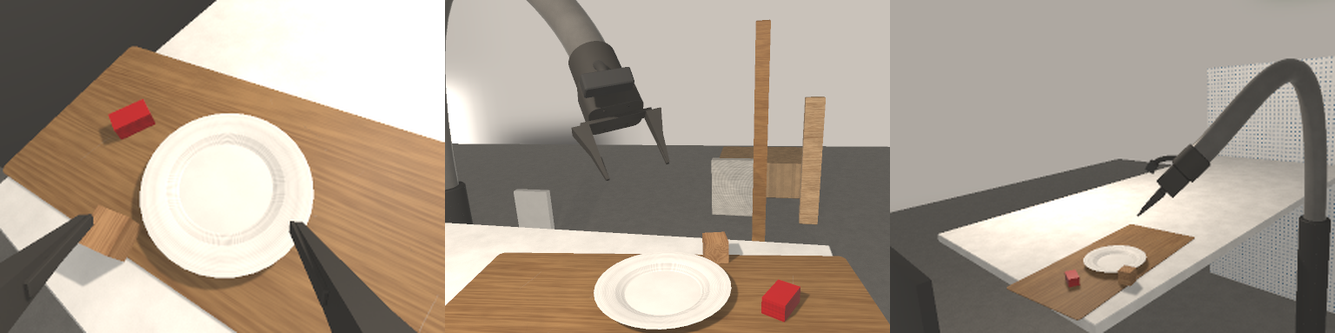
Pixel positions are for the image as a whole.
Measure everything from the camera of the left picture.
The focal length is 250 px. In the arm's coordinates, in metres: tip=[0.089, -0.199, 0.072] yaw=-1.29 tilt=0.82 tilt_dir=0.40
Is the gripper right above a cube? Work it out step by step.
Cube: at (111, 234)
Going straight down, the gripper lands at: (222, 263)
Gap right in the image ≈ -0.092 m
Gap up in the image ≈ 0.018 m
Image right, in the arm's axes = (cos(yaw), sin(yaw)) = (cos(-1.29), sin(-1.29)) = (0.277, -0.961)
Image up, in the arm's axes = (-sin(yaw), cos(yaw)) = (0.961, 0.277)
Move = gap right × image right + gap up × image up = -0.092 × (0.277, -0.961) + 0.018 × (0.961, 0.277) = (-0.008, 0.093) m
New position = tip + move = (0.089, -0.199) + (-0.008, 0.093) = (0.081, -0.106) m
Length of the move = √((-0.008)² + 0.093²) = 0.093 m
Lined up (within 0.02 m)? 0.093 ≥ 0.02, so no
